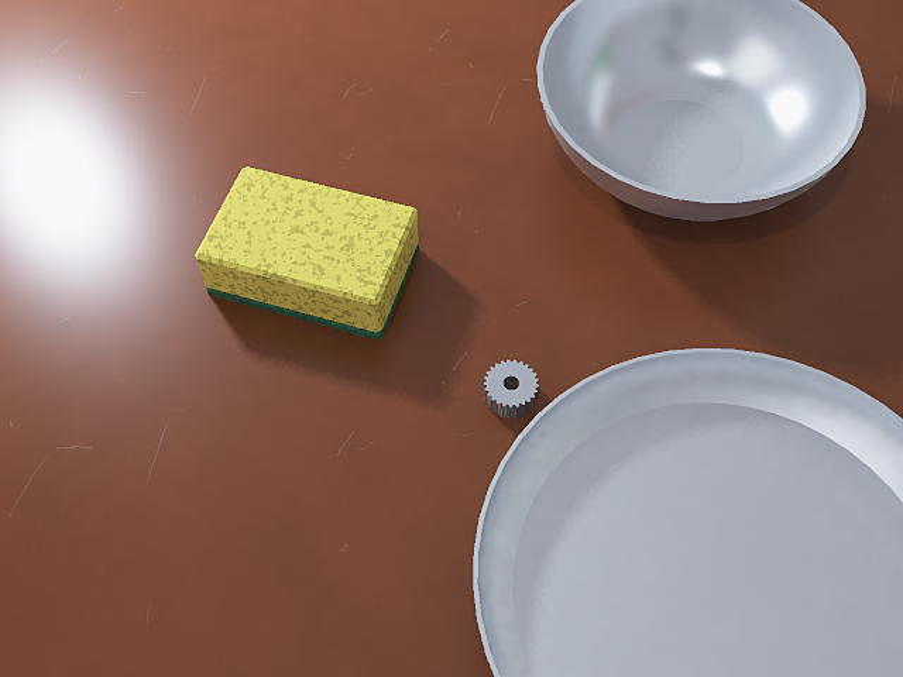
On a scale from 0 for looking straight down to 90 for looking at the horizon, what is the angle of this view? 32 degrees.
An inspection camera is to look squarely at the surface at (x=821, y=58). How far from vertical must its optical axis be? 67 degrees.
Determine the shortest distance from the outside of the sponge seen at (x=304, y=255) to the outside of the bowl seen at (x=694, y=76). 0.08 m.
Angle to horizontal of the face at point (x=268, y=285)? 90 degrees.
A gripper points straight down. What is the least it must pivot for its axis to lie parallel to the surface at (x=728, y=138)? 90 degrees.
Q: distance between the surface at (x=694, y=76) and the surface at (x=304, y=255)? 0.26 m.
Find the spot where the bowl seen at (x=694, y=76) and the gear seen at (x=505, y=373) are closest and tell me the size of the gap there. 0.10 m.
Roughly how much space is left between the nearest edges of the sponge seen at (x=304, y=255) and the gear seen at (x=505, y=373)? 0.06 m.
